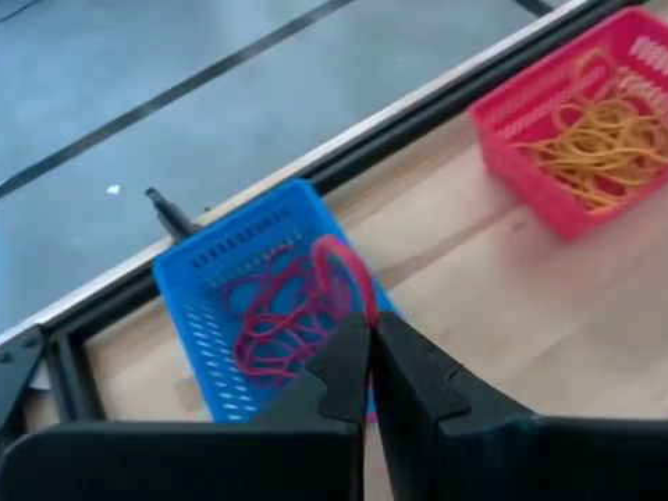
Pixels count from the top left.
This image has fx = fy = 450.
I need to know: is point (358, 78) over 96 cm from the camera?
yes
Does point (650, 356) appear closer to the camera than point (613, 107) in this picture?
yes
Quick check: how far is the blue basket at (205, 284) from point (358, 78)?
146.1 cm
